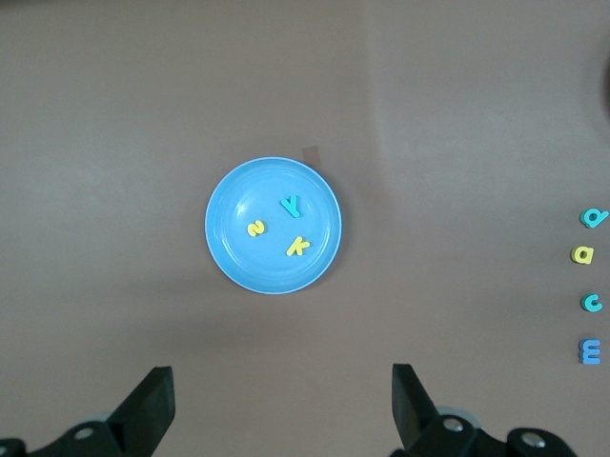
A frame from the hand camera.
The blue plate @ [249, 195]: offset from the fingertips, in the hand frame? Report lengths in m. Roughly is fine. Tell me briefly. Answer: I'd say 0.08 m left, 0.08 m up and 0.39 m forward.
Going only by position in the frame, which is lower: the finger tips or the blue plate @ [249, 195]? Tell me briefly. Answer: The finger tips are lower in the frame.
